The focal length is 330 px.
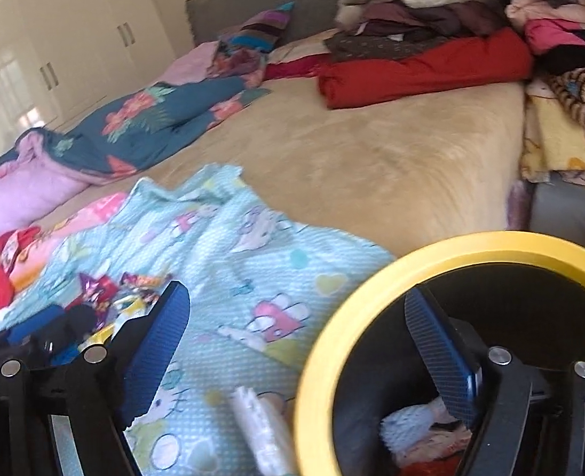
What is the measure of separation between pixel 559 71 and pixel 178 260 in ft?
2.553

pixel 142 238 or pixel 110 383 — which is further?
pixel 142 238

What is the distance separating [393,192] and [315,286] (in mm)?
170

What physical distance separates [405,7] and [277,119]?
450mm

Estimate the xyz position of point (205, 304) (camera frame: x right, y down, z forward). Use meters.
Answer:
(-0.095, 0.074, 0.349)

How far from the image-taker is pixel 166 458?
0.214 metres

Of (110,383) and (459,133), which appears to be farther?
(459,133)

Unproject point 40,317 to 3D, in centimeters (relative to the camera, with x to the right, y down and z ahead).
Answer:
(-23.1, 8.0, 23.0)

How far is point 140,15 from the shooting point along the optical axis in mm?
2258

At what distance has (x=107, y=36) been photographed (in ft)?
6.979

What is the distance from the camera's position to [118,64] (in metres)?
2.304

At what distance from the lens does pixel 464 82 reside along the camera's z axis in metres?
0.552

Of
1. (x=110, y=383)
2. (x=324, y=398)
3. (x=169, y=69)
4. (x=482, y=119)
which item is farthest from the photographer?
(x=169, y=69)

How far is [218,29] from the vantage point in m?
1.747

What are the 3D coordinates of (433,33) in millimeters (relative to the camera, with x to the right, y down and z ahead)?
(345, -487, 629)

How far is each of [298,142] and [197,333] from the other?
1.438 ft

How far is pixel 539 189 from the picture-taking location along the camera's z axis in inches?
21.10

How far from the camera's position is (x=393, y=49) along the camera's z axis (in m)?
0.639

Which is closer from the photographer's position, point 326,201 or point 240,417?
point 240,417

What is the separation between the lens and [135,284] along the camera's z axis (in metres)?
0.392

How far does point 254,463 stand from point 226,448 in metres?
0.026

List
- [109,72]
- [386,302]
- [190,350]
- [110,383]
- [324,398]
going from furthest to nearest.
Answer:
[109,72] → [190,350] → [386,302] → [324,398] → [110,383]

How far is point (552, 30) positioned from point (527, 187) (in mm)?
355
